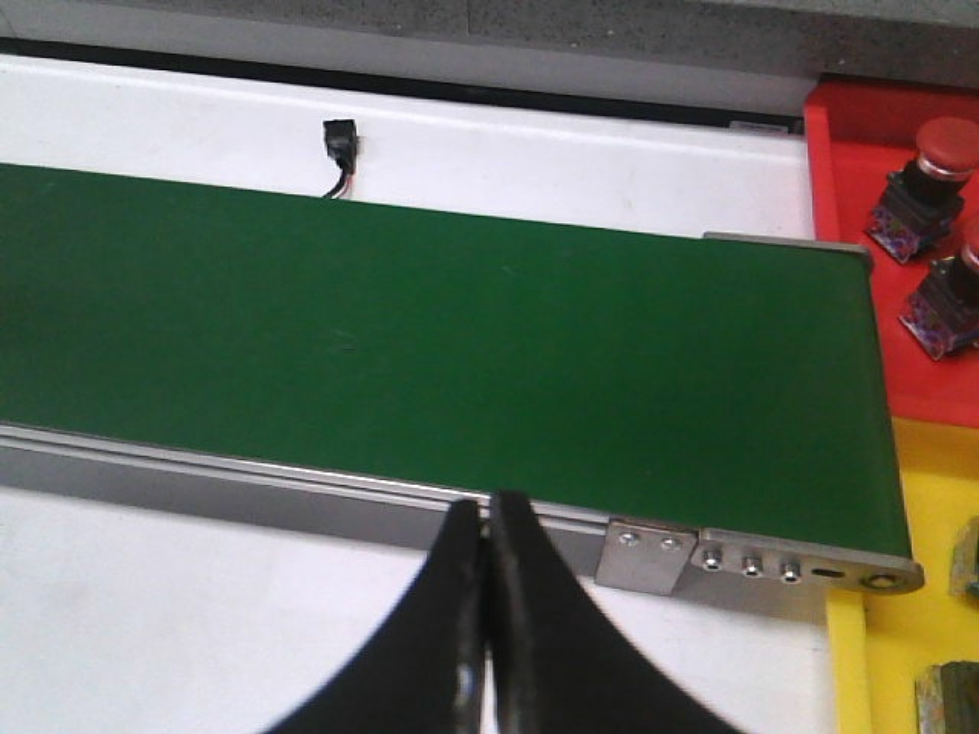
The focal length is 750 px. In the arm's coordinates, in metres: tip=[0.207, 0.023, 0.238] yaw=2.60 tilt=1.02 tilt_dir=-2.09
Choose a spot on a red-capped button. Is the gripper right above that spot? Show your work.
Red-capped button: at (946, 138)
Where the gripper would land: below the picture
Error right in the picture ~ 0.226 m
Error up in the picture ~ 0.276 m
Picture right, in the arm's axes = (cos(yaw), sin(yaw)) = (cos(2.60), sin(2.60)) = (-0.857, 0.516)
Picture up, in the arm's axes = (-sin(yaw), cos(yaw)) = (-0.516, -0.857)
Move = error right * picture right + error up * picture up = 0.226 * (-0.857, 0.516) + 0.276 * (-0.516, -0.857) = (-0.336, -0.120) m
New position = tip + move = (0.207, 0.023) + (-0.336, -0.120) = (-0.129, -0.097) m
Distance to move = sqrt((-0.336)**2 + (-0.120)**2) = 0.357 m
Lined up (within 0.02 m)? 0.357 >= 0.02, so no
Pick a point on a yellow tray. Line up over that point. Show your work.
Yellow tray: at (884, 638)
Where the gripper would land: below the picture
Error right in the picture ~ 0.153 m
Error up in the picture ~ 0.054 m
Picture right, in the arm's axes = (cos(yaw), sin(yaw)) = (cos(2.60), sin(2.60)) = (-0.857, 0.516)
Picture up, in the arm's axes = (-sin(yaw), cos(yaw)) = (-0.516, -0.857)
Move = error right * picture right + error up * picture up = 0.153 * (-0.857, 0.516) + 0.054 * (-0.516, -0.857) = (-0.159, 0.033) m
New position = tip + move = (0.207, 0.023) + (-0.159, 0.033) = (0.048, 0.056) m
Distance to move = sqrt((-0.159)**2 + 0.033**2) = 0.162 m
Lined up before moving (within 0.02 m)? 0.162 >= 0.02, so no
